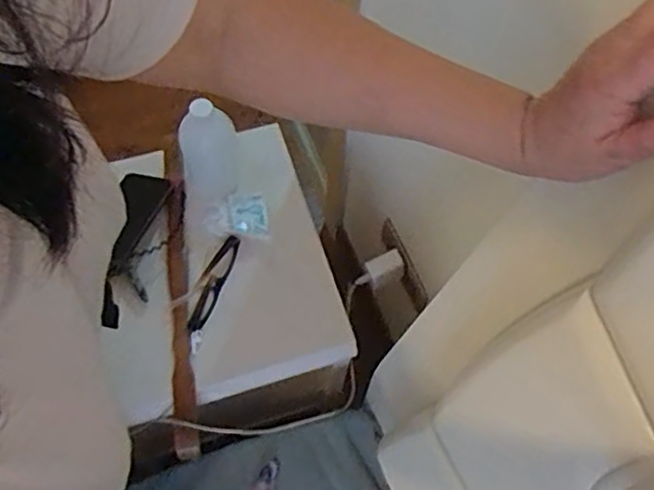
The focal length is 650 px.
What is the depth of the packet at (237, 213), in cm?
90.8
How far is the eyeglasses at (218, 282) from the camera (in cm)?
87.4
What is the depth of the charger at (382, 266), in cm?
102.2
